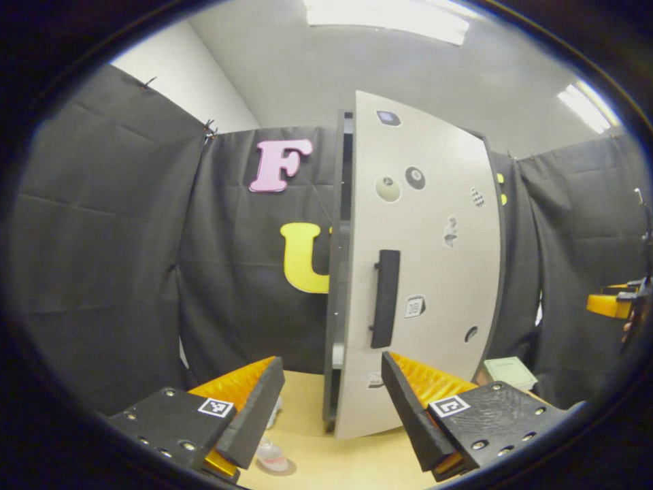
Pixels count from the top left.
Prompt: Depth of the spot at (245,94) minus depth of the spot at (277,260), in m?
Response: 0.944

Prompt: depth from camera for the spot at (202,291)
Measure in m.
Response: 0.883

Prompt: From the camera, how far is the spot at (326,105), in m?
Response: 2.043

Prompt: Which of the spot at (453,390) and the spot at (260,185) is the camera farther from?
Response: spot at (260,185)

